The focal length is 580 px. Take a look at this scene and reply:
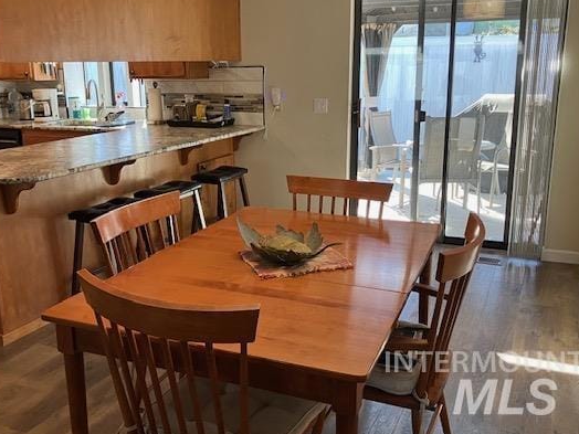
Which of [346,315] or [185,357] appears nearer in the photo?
[185,357]

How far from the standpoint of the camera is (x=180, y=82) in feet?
17.7

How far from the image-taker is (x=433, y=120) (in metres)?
4.70

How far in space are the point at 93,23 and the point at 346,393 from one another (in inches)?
125

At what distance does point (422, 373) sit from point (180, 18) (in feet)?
12.0

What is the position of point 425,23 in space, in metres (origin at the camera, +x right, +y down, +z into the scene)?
(1.08, -1.53, 4.56)

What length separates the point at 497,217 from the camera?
15.4 ft

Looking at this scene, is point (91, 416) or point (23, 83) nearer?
point (91, 416)

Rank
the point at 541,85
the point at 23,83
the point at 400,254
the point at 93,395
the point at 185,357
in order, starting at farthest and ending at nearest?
the point at 23,83 > the point at 541,85 > the point at 93,395 > the point at 400,254 > the point at 185,357

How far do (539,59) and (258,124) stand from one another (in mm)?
2368

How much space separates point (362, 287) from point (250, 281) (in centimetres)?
36

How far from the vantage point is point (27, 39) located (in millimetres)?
3210

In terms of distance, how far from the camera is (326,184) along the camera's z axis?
112 inches

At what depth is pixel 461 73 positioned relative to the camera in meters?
4.53

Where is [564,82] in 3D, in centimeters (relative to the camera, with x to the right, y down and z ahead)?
(194, -95, 409)

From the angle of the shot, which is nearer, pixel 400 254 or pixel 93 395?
pixel 400 254

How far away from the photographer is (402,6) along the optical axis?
462 cm

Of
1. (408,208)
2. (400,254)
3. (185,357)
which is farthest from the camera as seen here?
(408,208)

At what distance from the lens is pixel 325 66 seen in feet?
16.0

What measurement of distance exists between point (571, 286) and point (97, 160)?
3.14 meters

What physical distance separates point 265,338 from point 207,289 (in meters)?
0.39

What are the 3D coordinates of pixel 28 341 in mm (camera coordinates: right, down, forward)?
(-1406, 672, 3105)

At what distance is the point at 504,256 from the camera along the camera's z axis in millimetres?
4497
